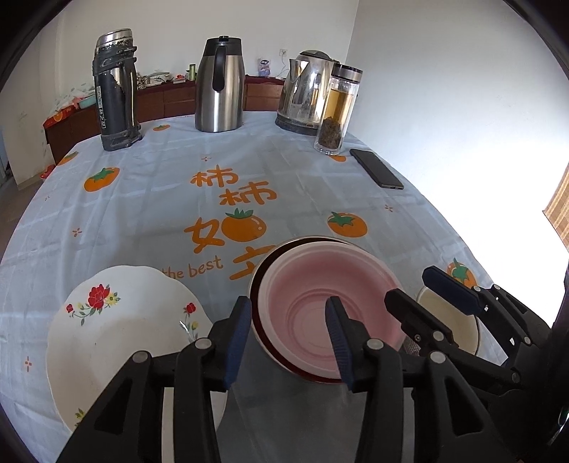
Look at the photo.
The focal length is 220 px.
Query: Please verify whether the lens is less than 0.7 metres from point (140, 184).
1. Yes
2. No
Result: 1.
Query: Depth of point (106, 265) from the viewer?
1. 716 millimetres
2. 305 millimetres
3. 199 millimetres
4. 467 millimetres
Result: 3.
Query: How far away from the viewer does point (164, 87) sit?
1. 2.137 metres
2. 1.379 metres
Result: 2.
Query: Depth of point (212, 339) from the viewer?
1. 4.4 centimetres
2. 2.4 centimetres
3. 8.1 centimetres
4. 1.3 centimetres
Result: 3.
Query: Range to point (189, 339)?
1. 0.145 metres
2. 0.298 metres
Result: 1.
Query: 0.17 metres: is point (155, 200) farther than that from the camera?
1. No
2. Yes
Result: 2.
